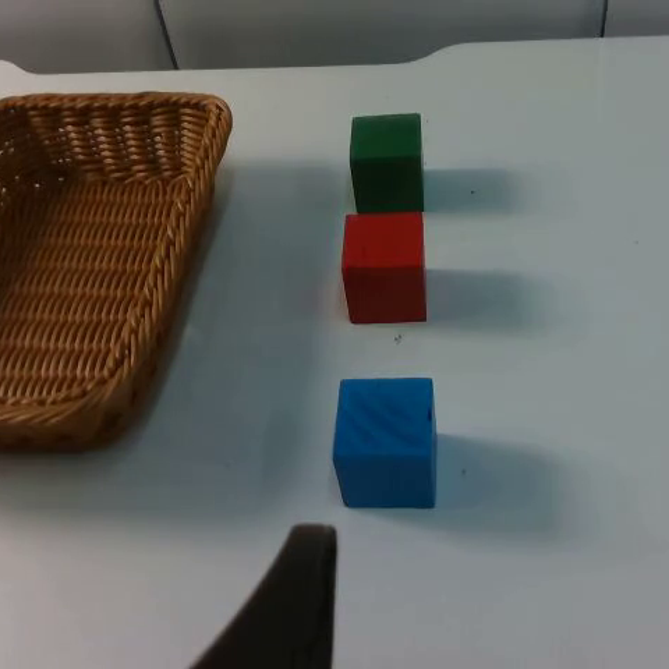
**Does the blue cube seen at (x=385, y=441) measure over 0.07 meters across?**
Nope

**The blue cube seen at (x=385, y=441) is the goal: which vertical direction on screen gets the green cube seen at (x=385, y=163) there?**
down

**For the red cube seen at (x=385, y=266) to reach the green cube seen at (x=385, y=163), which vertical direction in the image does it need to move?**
up

